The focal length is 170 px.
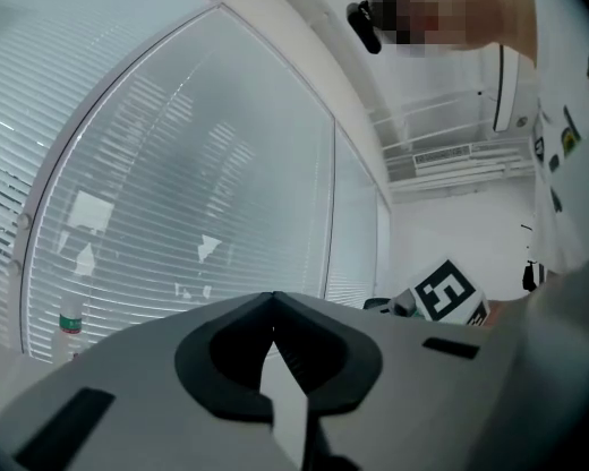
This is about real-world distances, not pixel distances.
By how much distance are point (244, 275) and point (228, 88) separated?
2.361 feet

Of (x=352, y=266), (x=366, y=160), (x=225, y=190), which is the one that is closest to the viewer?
(x=225, y=190)

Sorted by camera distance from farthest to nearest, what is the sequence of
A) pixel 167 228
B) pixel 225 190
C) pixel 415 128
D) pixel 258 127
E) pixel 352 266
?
pixel 415 128 → pixel 352 266 → pixel 258 127 → pixel 225 190 → pixel 167 228

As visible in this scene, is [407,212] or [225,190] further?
[407,212]

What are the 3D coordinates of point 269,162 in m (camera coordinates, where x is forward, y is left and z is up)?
(0.658, 0.102, 0.302)

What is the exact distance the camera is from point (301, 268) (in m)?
0.806

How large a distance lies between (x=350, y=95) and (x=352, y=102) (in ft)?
0.339

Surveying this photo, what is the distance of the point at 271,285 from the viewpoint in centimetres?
65.5

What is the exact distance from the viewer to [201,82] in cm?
40.6

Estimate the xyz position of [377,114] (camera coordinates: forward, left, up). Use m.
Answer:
(2.198, -1.364, 1.848)

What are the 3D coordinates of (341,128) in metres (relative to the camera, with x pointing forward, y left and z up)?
(1.328, -0.437, 0.934)

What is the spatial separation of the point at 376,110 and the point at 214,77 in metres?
2.653

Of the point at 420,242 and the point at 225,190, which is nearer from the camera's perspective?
the point at 225,190

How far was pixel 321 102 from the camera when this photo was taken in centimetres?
106.6

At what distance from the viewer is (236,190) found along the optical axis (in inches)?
21.22

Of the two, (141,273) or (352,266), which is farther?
(352,266)

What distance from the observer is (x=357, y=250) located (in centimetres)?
136.9

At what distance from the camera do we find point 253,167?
0.596 m

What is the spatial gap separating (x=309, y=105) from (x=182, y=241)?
111.6cm

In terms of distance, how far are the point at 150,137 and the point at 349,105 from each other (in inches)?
79.75

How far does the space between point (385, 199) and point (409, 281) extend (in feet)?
4.681

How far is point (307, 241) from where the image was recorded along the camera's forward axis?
0.844 m

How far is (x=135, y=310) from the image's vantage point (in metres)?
0.298
